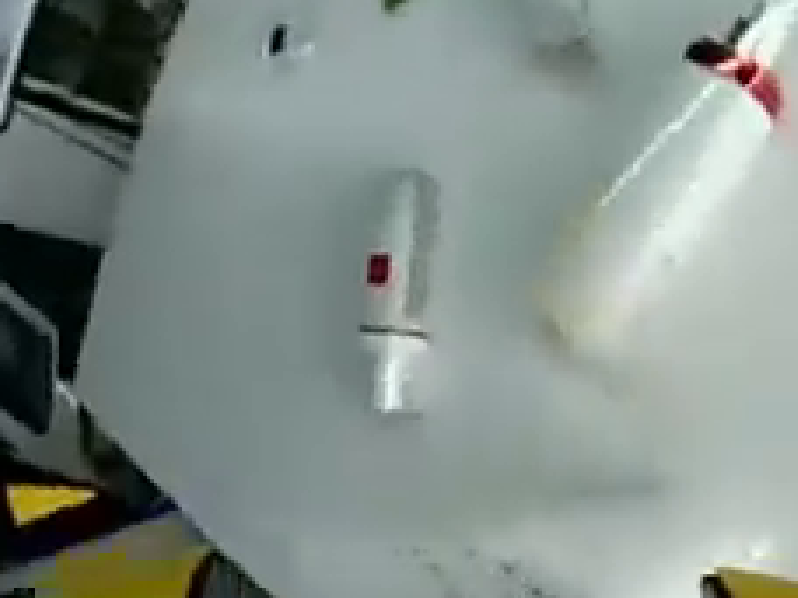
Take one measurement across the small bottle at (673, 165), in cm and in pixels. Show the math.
Real size ≈ 4.0 cm
Endpoints: (642, 145), (730, 202)
Apparent size = √((730 − 642)² + (202 − 145)²) = 105 px
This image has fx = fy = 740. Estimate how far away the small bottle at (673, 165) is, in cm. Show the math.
Distance = focal length × real size ÷ apparent size = 740 × 4.0 ÷ 105 = 28.2 cm
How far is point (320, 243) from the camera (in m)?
0.436
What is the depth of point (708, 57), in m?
0.260
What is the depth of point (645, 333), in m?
0.292
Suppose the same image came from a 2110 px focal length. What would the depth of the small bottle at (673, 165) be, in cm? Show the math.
Distance = focal length × real size ÷ apparent size = 2110 × 4.0 ÷ 105 = 80.4 cm
